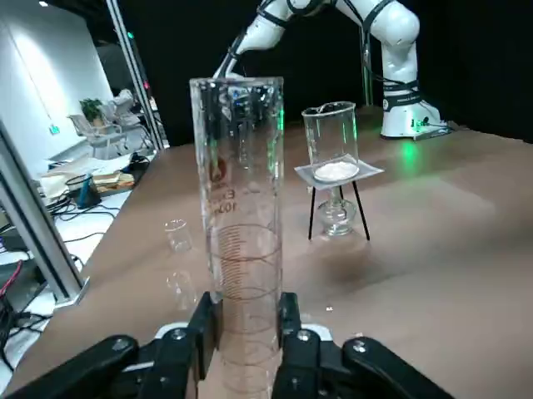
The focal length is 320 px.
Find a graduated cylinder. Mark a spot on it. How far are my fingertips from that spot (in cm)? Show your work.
Where the fingertips would meet: pixel (250, 308), depth ~ 15.6 cm
Graduated cylinder: pixel (237, 208), depth ~ 12.0 cm
Ahead = object depth - fingertip depth = 12.0 - 15.6 = -3.6 cm
Right of the fingertips ~ -0.3 cm
Down from the fingertips ~ -4.9 cm
Total distance = sqrt(ahead**2 + right**2 + down**2) = sqrt((-3.6)**2 + (-0.3)**2 + (-4.9)**2) = 6.1 cm
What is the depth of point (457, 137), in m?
1.026
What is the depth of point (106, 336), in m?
0.504
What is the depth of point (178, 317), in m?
0.515
